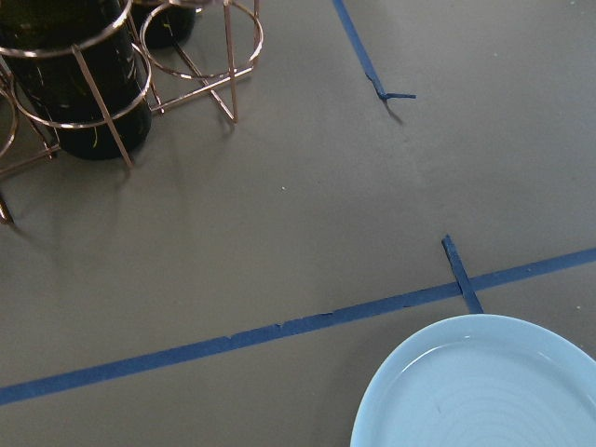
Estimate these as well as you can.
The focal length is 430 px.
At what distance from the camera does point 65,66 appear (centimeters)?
approximately 23.5 cm

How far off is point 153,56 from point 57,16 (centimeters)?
approximately 16.0 cm

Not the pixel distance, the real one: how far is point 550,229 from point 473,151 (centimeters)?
approximately 8.6 cm

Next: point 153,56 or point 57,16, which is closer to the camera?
point 57,16

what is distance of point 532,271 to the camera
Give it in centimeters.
approximately 31.6 cm

